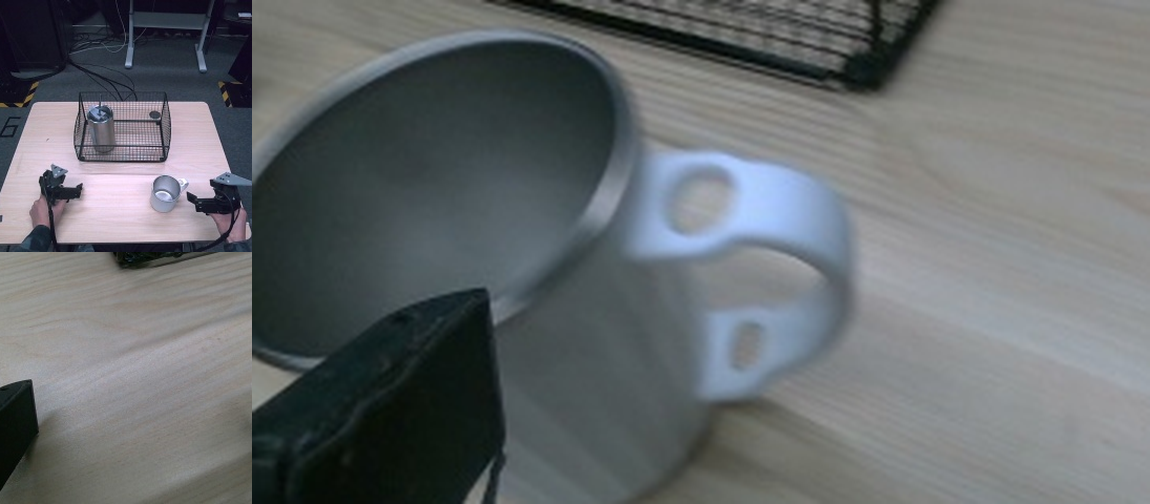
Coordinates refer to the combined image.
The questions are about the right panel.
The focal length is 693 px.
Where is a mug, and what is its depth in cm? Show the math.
Location: (472, 252)
Endpoints: (281, 127), (765, 386)
Span in pixels = √((765 - 281)² + (386 - 127)²) = 549 px
Actual span ≈ 12.6 cm
Distance = focal length · actual span / span in pixels = 693 · 12.6 / 549 = 15.9 cm
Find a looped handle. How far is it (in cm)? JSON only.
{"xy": [754, 270], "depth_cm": 23.4}
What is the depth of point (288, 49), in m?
0.364
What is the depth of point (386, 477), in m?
0.063
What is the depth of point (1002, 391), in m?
0.197
